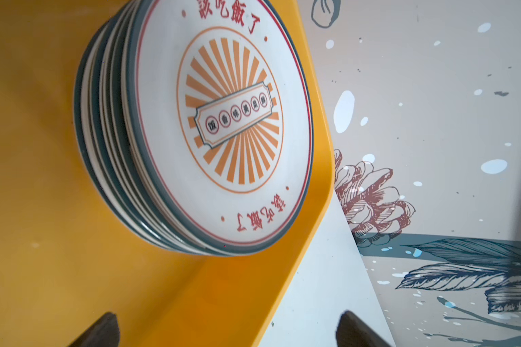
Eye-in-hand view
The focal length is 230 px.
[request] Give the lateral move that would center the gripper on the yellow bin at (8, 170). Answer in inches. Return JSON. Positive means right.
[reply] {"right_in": -4.6}
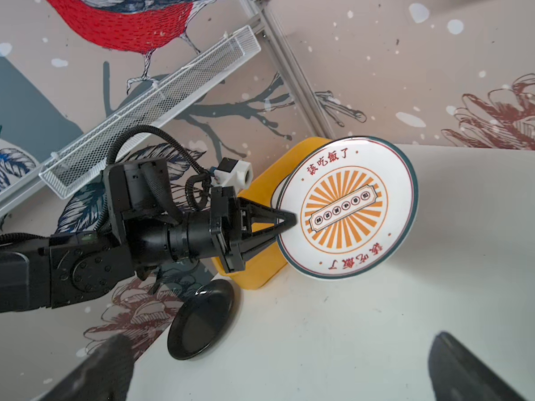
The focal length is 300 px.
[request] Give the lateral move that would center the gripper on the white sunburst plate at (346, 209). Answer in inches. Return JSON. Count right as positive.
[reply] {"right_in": 3.3}
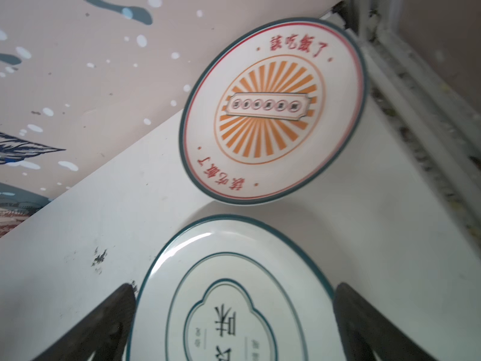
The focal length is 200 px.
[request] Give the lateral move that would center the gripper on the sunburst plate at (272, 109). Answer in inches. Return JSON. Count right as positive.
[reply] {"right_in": 1.5}
